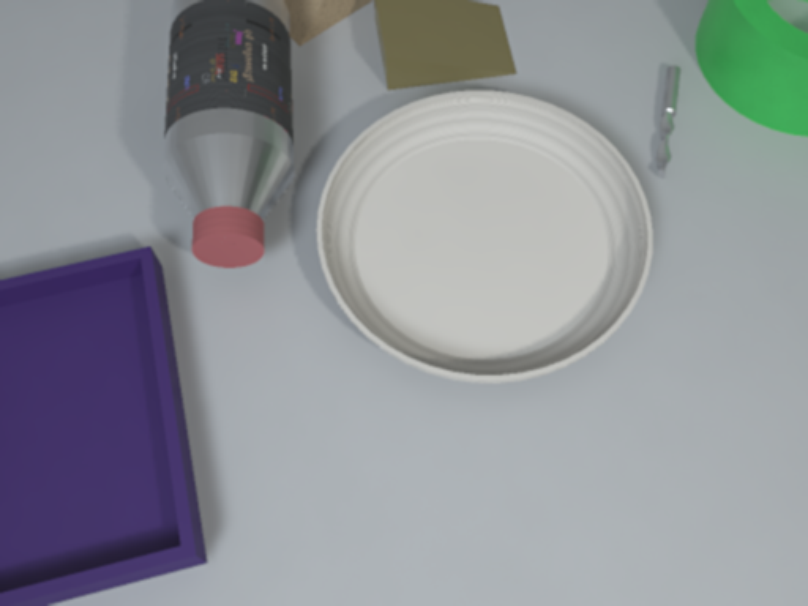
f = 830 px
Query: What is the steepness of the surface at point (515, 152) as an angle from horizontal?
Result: 1 degree
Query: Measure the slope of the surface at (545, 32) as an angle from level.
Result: 0 degrees
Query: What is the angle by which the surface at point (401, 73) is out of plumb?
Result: 0 degrees
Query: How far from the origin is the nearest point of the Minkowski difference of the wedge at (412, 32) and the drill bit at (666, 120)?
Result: 7.3 cm
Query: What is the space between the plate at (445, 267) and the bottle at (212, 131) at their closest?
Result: 1.5 cm
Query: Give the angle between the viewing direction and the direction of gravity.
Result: 25 degrees
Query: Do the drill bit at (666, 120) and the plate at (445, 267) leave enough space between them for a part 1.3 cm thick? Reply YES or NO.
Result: YES
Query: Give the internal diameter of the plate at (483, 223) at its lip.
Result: 14.2 cm
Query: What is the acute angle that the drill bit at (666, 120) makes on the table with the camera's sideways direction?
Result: 77 degrees
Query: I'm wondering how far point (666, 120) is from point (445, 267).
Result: 13.5 cm
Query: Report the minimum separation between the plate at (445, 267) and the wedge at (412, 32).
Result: 2.3 cm
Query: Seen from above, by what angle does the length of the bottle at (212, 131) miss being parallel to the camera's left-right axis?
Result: 85 degrees
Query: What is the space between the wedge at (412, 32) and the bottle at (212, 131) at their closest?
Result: 4.3 cm
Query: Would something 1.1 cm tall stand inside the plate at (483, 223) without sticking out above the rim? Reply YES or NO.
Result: YES
